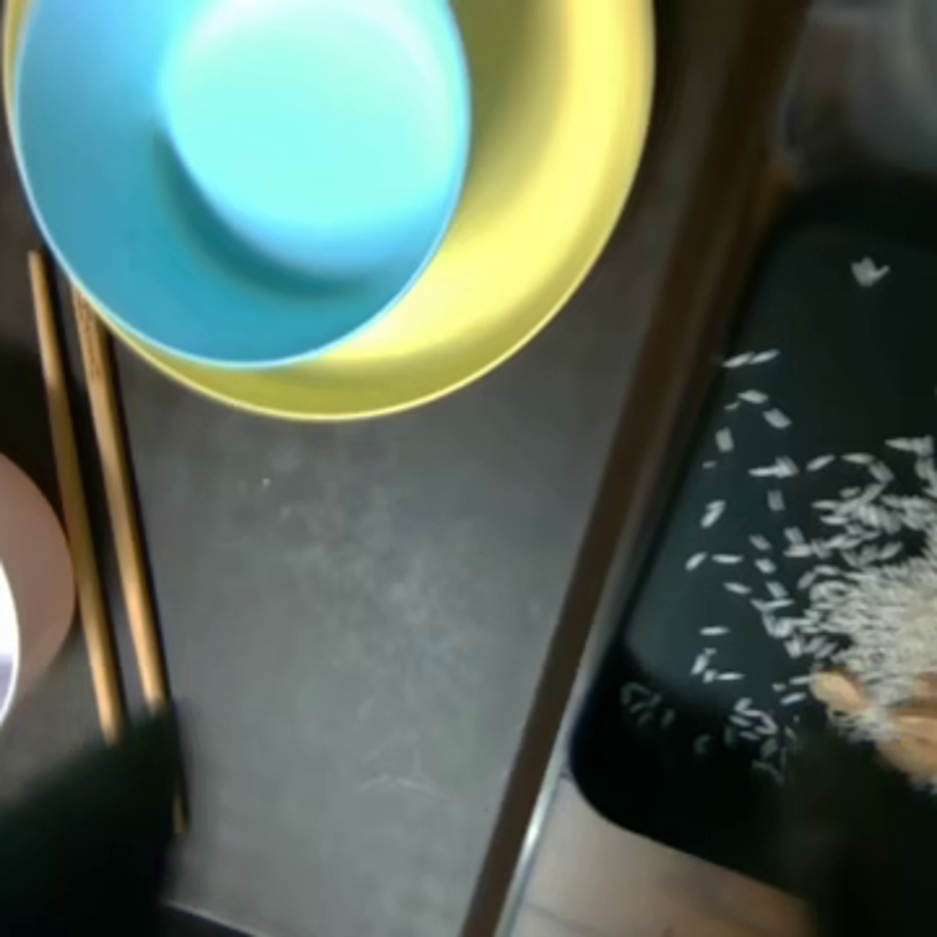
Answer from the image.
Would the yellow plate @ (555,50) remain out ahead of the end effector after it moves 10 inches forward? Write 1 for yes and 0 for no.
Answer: 0
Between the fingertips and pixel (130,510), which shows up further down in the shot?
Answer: The fingertips.
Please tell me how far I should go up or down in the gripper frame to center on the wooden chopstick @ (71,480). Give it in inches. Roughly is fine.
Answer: 2 inches down.
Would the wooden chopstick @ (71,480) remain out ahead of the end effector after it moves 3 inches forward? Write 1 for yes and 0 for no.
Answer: 1
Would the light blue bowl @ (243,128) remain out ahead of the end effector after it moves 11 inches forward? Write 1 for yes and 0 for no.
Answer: 0
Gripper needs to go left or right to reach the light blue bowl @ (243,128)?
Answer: Left.
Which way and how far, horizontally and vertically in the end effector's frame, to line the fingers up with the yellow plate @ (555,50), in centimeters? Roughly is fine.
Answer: 2 centimeters to the right; 8 centimeters up.
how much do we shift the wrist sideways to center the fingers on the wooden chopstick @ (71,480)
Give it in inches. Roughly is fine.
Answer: 6 inches to the left.
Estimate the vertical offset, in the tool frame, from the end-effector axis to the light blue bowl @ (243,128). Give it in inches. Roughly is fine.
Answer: 2 inches up.
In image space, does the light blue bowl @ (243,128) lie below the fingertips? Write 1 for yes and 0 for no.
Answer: 0.
